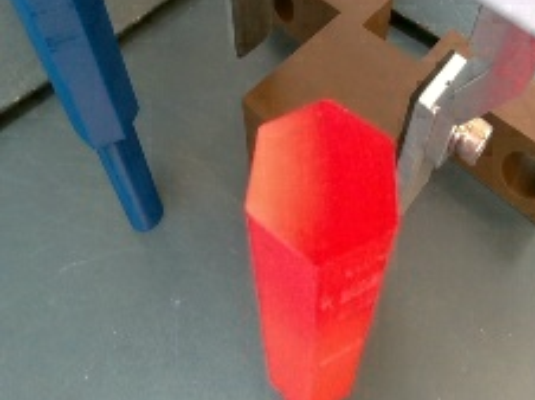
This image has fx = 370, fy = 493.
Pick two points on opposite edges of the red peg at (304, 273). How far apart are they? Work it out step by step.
Real span ≈ 1.9 cm
Opposite edges: (254, 273), (382, 273)
Span in pixels = 382 - 254 = 128 px
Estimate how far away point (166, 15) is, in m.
0.247
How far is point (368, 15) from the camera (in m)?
0.195
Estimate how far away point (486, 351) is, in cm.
14.1
